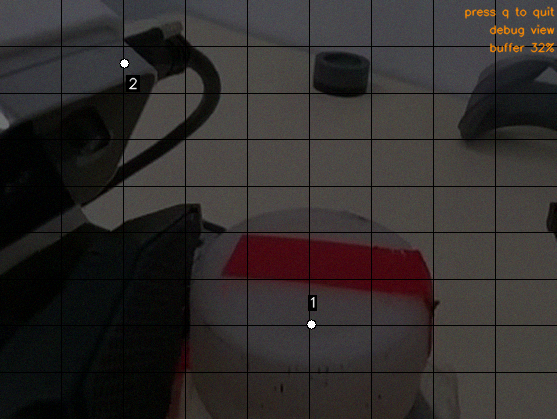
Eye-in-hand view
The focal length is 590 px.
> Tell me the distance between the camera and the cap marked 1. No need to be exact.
4 inches
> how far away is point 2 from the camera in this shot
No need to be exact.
5 inches
